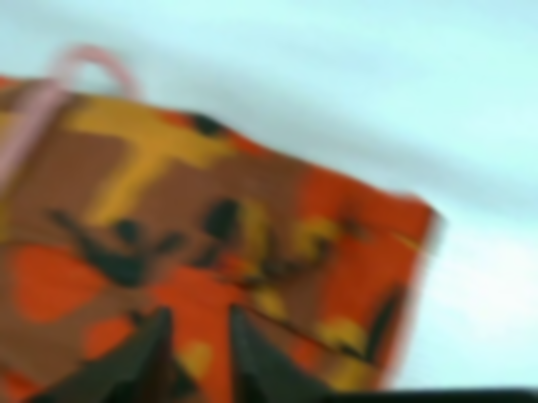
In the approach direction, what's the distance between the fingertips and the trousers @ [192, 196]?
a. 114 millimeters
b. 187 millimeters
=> a
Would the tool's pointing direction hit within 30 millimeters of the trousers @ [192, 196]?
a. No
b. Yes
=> a
